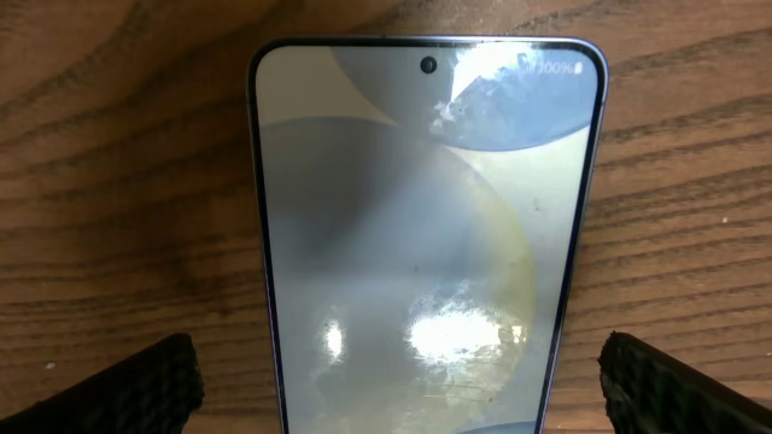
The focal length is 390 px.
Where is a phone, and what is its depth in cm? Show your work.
Location: (425, 134)
Opposite edges: (263, 235), (577, 235)
Apparent span = 577 - 263 = 314 px
Real span: about 7.5 cm
Depth = focal length * real span / apparent span = 390 * 7.5 / 314 = 9.3 cm
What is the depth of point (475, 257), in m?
0.095
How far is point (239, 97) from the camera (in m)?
0.089
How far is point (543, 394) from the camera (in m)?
0.110
